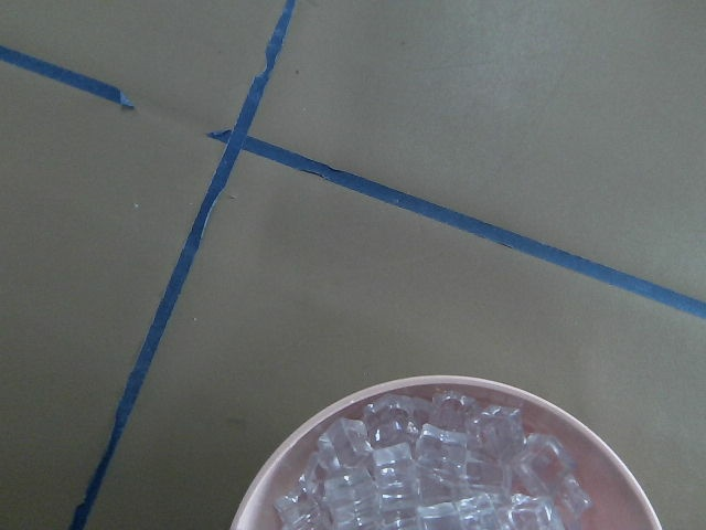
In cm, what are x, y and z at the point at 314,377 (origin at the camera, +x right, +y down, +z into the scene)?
(-2.5, 7.3, 32.8)

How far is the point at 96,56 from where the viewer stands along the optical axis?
1.145ft

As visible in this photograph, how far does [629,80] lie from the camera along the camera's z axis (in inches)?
13.44

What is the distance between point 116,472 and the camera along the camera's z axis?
326 millimetres

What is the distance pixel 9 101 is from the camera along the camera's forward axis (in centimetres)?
34.7

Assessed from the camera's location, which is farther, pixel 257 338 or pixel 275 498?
pixel 257 338

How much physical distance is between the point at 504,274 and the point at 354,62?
0.570ft

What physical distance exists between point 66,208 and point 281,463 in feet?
0.743

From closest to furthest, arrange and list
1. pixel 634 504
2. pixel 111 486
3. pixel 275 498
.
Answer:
pixel 634 504 < pixel 275 498 < pixel 111 486

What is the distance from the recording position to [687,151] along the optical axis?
337 mm

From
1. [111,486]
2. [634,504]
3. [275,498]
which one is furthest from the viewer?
[111,486]

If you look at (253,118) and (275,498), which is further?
(253,118)

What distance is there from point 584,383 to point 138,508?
295 mm

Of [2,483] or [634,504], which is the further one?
[2,483]

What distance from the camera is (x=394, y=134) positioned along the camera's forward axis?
34.0 cm

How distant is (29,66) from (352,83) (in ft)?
0.732

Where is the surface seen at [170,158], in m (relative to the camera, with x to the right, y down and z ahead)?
(-0.123, -0.070, 0.342)

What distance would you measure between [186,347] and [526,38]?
306mm

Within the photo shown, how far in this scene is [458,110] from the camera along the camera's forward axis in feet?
1.119

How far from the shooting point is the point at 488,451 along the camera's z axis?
268 mm

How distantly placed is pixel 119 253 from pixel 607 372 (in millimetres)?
326

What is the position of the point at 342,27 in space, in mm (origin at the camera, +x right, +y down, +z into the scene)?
(-8, -161, 347)

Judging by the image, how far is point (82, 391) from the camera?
1.085ft
